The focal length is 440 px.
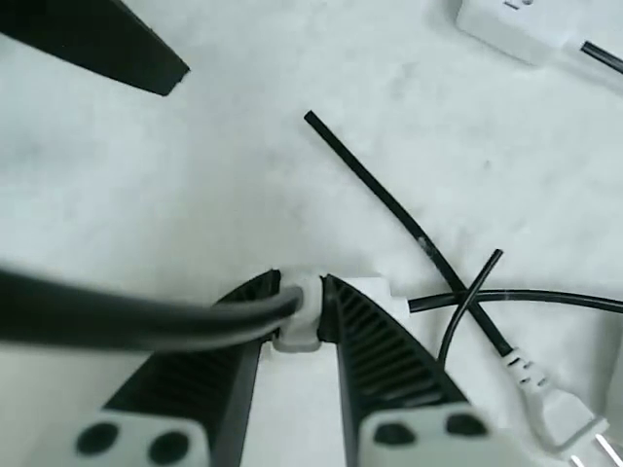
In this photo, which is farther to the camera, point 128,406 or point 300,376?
point 300,376

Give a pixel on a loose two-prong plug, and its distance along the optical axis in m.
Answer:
[551,408], 0.165 m

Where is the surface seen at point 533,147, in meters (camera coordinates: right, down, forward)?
(0.100, -0.041, 0.207)

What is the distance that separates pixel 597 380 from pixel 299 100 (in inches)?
6.96

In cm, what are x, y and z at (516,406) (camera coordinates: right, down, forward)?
(7.7, 6.8, 17.5)

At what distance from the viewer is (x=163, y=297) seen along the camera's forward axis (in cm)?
18.2

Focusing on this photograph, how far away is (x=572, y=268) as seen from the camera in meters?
0.192

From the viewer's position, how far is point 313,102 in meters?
0.210

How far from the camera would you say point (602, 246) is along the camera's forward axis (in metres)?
0.195

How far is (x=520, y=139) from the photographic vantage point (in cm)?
20.8

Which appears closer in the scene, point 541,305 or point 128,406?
point 128,406

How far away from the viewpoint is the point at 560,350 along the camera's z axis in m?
0.182

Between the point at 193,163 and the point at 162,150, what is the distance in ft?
0.052

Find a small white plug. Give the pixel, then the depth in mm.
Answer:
[298,326], 127 mm

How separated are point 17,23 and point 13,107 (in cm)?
14.3

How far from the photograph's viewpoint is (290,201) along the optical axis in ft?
0.642

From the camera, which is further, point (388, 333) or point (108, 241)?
point (108, 241)

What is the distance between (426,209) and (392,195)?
17 millimetres

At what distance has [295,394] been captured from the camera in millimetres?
174
